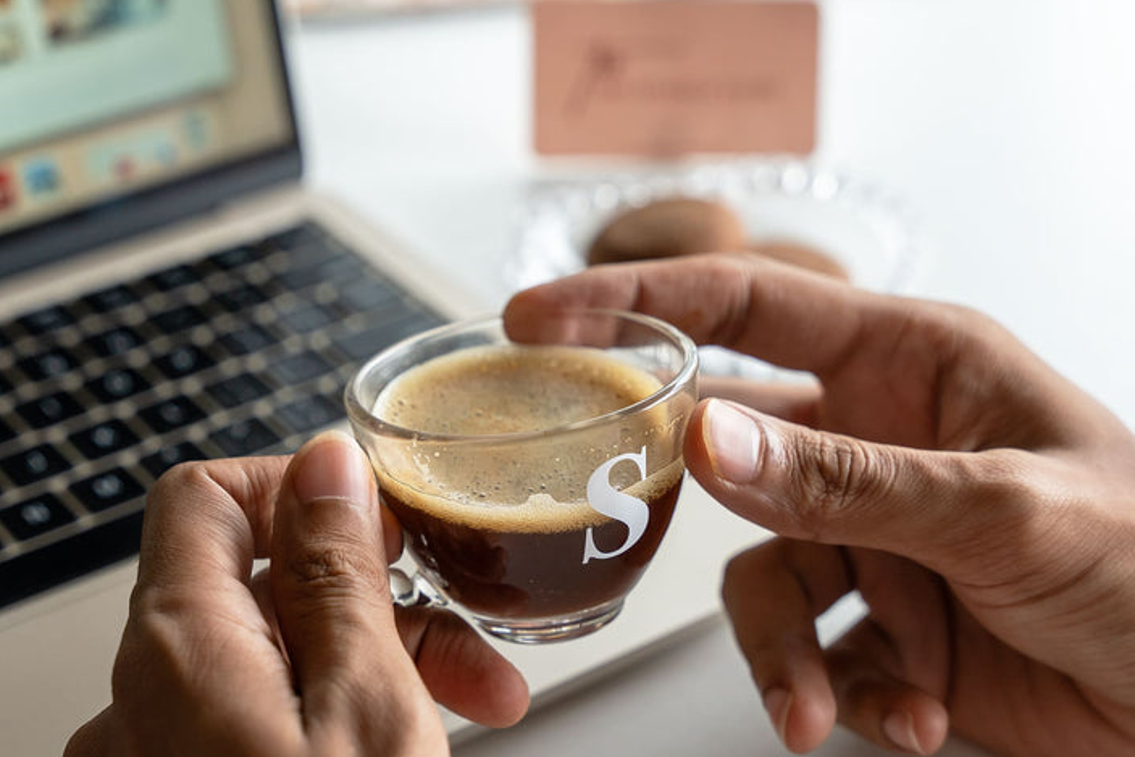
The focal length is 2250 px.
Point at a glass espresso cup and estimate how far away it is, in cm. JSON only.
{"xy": [530, 462], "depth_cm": 41.1}
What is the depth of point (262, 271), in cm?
60.0
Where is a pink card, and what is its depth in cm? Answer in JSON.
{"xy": [675, 75], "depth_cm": 66.3}
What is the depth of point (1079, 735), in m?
0.447
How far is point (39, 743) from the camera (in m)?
0.452
